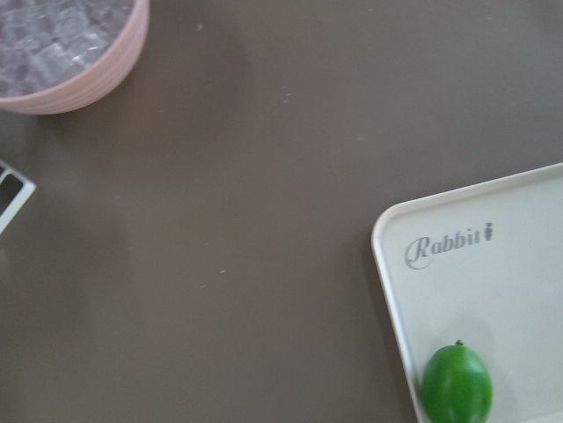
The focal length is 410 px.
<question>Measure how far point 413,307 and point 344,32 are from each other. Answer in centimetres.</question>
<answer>About 28.5 cm, straight-line.</answer>
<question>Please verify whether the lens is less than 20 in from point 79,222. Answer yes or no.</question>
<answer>Yes</answer>
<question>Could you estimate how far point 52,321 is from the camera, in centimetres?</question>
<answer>Roughly 37.9 cm from the viewpoint.</answer>
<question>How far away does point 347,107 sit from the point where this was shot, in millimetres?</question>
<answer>Somewhere near 412 mm.</answer>
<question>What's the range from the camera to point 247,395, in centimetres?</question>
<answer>Close to 36.5 cm.</answer>
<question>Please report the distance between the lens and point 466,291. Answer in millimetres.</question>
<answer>Approximately 377 mm.</answer>
